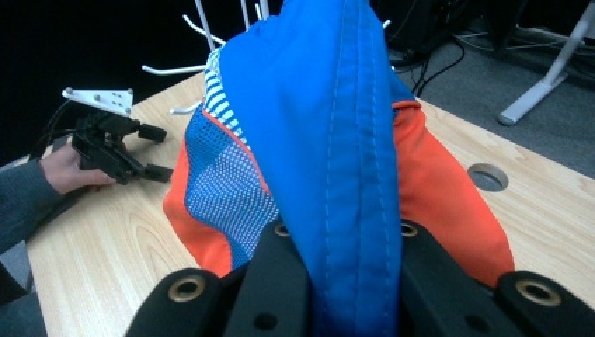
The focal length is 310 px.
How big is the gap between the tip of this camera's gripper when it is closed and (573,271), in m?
0.370

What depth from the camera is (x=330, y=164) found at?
0.244ft

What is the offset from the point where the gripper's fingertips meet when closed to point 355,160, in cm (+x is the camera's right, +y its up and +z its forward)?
(0.5, 1.0, -3.8)

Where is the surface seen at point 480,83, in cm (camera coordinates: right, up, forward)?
(94.3, 43.8, 154.7)

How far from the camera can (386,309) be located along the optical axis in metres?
0.064

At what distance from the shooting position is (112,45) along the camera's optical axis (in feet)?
3.740

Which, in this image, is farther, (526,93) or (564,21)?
(564,21)

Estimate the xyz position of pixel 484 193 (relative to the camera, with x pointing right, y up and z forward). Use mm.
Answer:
(246, -31, 394)

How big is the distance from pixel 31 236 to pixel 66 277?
9.9cm

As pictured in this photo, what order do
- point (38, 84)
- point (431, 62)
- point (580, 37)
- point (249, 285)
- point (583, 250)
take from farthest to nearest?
point (431, 62), point (580, 37), point (38, 84), point (583, 250), point (249, 285)

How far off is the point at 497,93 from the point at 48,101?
195.2cm

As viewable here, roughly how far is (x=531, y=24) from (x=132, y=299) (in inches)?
96.43

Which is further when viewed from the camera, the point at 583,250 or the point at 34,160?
the point at 34,160

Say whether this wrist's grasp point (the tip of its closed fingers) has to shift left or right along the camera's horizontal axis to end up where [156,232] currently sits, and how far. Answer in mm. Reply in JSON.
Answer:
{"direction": "left", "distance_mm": 194}

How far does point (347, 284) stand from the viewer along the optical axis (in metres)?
0.065

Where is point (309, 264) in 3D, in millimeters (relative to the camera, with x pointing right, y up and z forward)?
(3, -21, 67)

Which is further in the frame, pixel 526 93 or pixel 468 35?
pixel 468 35

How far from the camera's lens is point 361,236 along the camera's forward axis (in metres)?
0.068

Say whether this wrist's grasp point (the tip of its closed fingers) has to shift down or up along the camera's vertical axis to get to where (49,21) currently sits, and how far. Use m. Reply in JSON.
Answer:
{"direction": "up", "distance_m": 0.492}

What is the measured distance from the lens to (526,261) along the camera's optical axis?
33.4cm

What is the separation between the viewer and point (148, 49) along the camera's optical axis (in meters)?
1.219

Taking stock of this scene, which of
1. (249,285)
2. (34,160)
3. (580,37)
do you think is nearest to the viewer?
(249,285)

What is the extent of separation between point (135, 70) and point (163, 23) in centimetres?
22.5

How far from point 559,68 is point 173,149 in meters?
1.699

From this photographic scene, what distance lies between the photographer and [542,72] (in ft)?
5.127

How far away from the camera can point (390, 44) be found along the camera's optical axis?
5.860 ft

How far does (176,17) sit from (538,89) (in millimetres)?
1635
